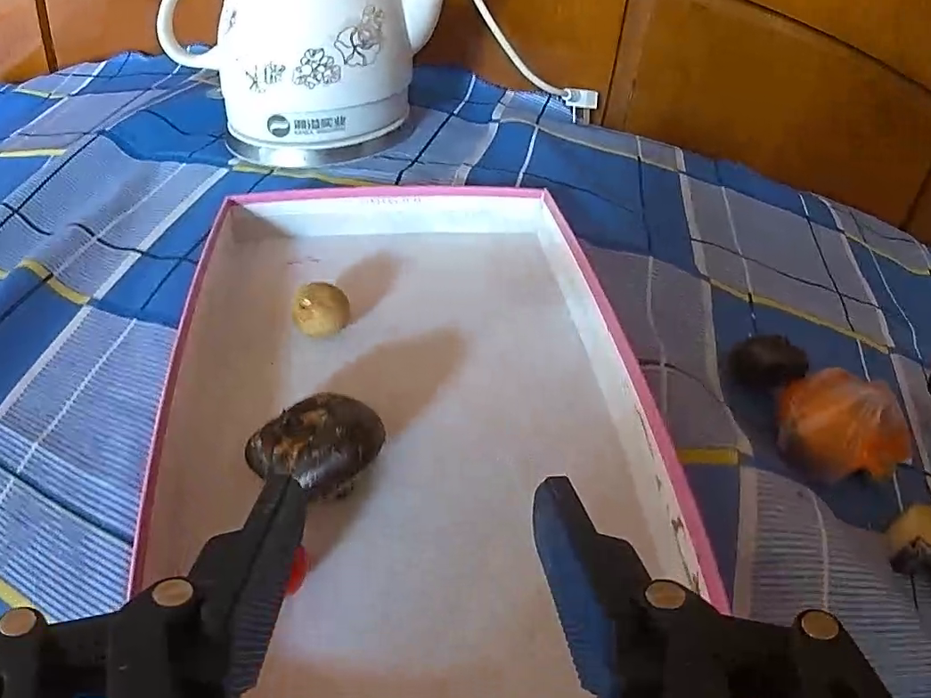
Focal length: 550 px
> Should the photographer's focus distance for the white kettle at (x=314, y=35) be set nearer or farther compared with that for the dark wrinkled fruit at (x=317, y=440)?
[1] nearer [2] farther
[2]
> After a quarter turn to the right, which edge would the white kettle at (x=314, y=35) be closer to, the top or bottom?
[1] bottom [2] top
[2]
> To bring the camera into contact with one of the dark wrinkled fruit at (x=317, y=440) or the white kettle at (x=314, y=35), which needs more travel?
[1] the dark wrinkled fruit [2] the white kettle
[2]
> With the gripper at the image centre, which of its sides is less likely to bump the dark wrinkled fruit at (x=317, y=440), right or left?
[1] right [2] left
[1]
